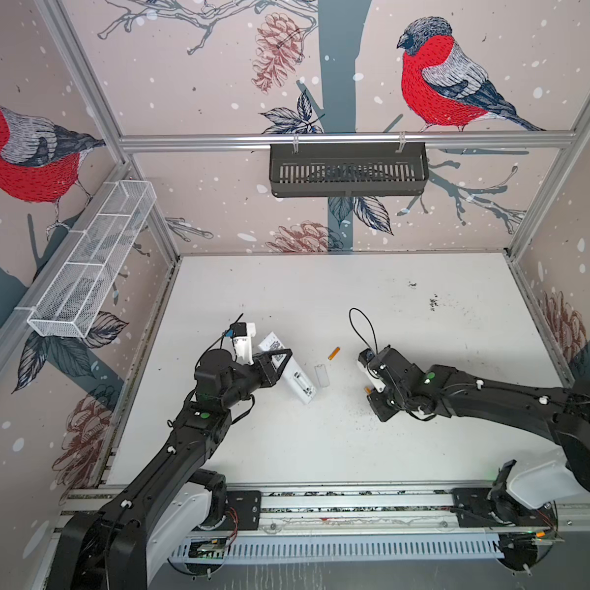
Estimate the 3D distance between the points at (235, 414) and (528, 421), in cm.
51.0
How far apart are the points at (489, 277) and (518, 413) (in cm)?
76.4
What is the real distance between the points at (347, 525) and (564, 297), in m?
0.83
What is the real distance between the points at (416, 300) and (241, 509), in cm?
72.9
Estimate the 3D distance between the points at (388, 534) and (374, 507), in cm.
5.3
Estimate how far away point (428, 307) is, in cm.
110.2
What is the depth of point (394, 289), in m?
1.16
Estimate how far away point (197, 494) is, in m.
0.62
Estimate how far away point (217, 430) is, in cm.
61.8
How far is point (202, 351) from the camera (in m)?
0.61
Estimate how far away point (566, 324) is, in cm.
100.8
